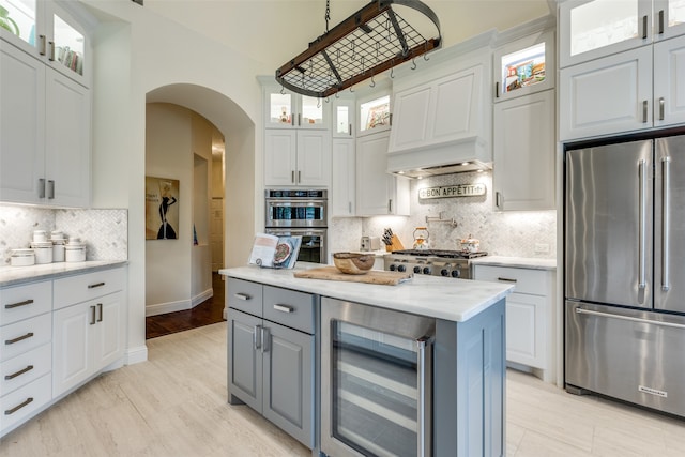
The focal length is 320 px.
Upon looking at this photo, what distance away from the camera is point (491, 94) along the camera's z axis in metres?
3.06

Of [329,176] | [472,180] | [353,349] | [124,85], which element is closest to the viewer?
[353,349]

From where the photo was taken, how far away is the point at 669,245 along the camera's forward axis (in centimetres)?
204

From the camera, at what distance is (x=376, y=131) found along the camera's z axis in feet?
13.2

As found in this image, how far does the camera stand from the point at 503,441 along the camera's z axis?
62.9 inches

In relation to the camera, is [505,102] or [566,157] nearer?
[566,157]

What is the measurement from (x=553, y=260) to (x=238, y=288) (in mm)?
2731

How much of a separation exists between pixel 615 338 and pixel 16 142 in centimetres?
441

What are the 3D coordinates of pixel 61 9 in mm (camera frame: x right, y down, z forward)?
(-2284, -1784, 2598)

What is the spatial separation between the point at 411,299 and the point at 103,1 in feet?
11.8

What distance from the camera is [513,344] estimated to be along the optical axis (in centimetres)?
273

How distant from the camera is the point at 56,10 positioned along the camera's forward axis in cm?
254

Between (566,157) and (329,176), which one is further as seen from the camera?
(329,176)

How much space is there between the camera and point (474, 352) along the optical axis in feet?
4.17

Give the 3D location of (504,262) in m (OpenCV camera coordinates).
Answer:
(1.41, 0.30, 2.77)

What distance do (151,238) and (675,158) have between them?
213 inches

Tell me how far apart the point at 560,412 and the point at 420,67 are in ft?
10.9

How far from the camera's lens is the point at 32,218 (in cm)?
281

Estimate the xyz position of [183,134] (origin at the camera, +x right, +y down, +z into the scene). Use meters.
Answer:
(-2.37, -1.40, 4.77)

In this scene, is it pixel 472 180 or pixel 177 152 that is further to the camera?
pixel 177 152

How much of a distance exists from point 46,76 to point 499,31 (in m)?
4.04

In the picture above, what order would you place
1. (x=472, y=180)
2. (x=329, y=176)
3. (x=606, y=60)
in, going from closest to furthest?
(x=606, y=60) < (x=472, y=180) < (x=329, y=176)

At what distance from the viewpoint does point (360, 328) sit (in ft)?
4.79
